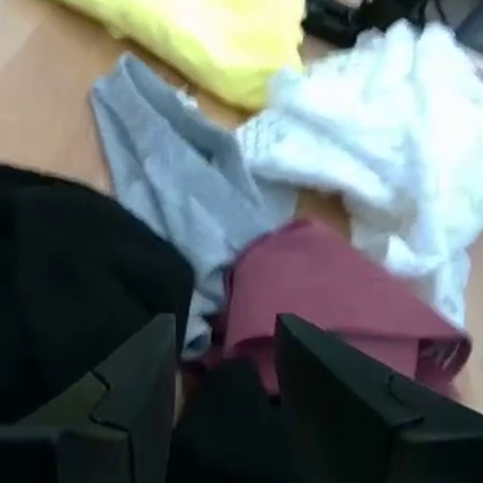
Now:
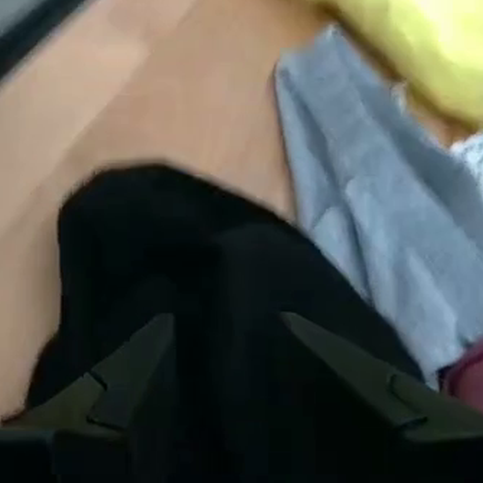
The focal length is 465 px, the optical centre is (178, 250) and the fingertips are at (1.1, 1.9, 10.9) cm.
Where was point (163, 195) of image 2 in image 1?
out of view
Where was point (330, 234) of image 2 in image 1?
[136, 197]
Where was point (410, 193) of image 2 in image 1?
[186, 158]
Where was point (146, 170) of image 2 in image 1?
out of view
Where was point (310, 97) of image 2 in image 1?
[113, 104]
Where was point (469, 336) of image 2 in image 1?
[234, 244]
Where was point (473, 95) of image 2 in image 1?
[246, 90]
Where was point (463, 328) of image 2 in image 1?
[229, 239]
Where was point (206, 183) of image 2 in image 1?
[27, 169]
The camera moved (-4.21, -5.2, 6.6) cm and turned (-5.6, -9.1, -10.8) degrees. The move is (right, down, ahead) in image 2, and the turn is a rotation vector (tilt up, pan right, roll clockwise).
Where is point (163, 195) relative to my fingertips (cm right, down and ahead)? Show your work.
Match in image 1: out of view, so can't triangulate
Depth by eye ≈ 17.8 cm
Right of the camera = (x - centre x) * depth / focal length = (163 - 178) * 17.8 / 465 = -0.6 cm
Down from the camera = (y - centre y) * depth / focal length = (195 - 250) * 17.8 / 465 = -2.1 cm
Offset = (right, down, depth) - fingertips = (-0.6, -2.1, 17.8) - (1.1, 1.9, 10.9) = (-1.7, -4.0, 6.9) cm
Between the fingers? no
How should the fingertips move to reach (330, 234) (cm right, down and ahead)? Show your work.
Match in image 1: (136, 197)
Lens distortion: small
Without the rotation = (136, 197) rotated by (5.6, 9.1, 10.8) degrees = (225, 150)
Shift in x = 225 - 330 = -105 px
Pixels from centre = 225 - 178 = 47 px
Depth = (focal length * move right - pixels from centre * move ahead) / shift = (465 * (-4.21) - 47 * 6.6) / (-105) = (-1957.65 - 310.2) / (-105) = -2267.85 / (-105) = 21.6 cm
Right of the camera = (x - centre x) * depth / focal length = (330 - 178) * 21.6 / 465 = 7.1 cm
Down from the camera = (y - centre y) * depth / focal length = (234 - 250) * 21.6 / 465 = -0.7 cm
Offset = (right, down, depth) - fingertips = (7.1, -0.7, 21.6) - (1.1, 1.9, 10.9) = (6.0, -2.6, 10.7) cm
Between the fingers? no
